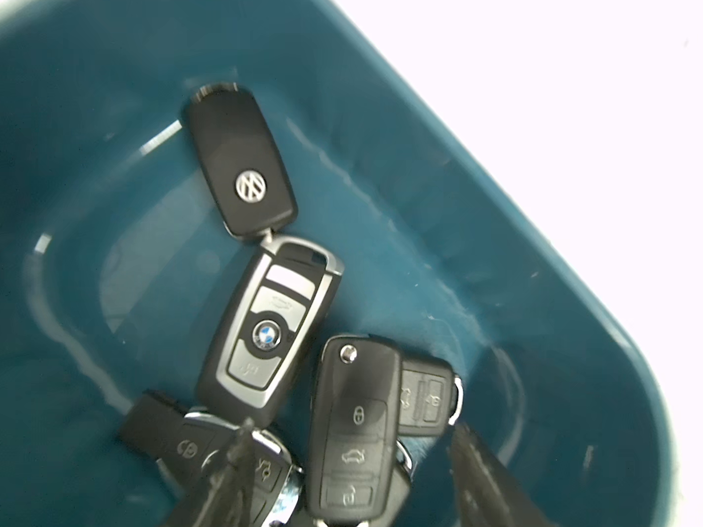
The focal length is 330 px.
Query: how far away is the spot at (89, 228) from the camera in this shot
Result: The spot at (89, 228) has a depth from the camera of 138 millimeters.
Query: What's the depth to the spot at (55, 494)?
Result: The distance between the camera and the spot at (55, 494) comes out to 94 millimeters.
Query: Distance of the spot at (552, 21) from camera < 500 millimeters? Write 1 for yes and 0 for no.
Result: 1
Query: the spot at (481, 57) further than 300 millimeters from cam
Write 1 for yes and 0 for no.
Result: 0
